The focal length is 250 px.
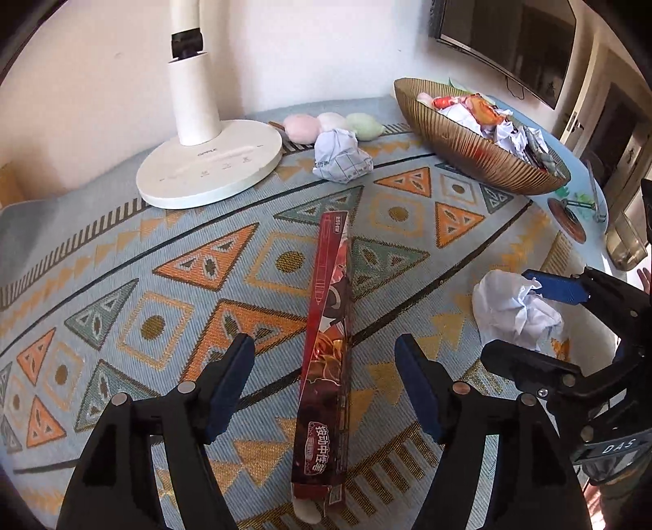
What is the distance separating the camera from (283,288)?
0.15 metres

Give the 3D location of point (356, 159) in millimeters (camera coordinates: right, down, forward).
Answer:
(28, -93, 191)

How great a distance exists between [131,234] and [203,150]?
4.28 inches

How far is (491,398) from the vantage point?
0.206 feet

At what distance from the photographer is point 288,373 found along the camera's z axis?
0.400ft

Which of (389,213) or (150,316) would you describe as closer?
(150,316)

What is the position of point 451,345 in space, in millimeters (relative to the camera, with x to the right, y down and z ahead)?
(79, 45, 135)

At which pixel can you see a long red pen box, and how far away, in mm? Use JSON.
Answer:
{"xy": [330, 347], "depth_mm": 113}

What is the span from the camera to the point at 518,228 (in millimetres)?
209

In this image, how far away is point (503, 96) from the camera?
502mm

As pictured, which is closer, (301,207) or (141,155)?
(301,207)

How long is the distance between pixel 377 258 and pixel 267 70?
298mm

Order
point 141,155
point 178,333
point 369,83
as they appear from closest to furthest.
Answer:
point 178,333 < point 141,155 < point 369,83

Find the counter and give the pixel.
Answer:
(102,228)

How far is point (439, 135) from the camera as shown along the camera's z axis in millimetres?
202

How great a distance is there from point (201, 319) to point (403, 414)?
0.13 m

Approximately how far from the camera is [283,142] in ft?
0.82

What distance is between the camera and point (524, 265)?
180 mm

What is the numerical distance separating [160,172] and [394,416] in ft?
0.89
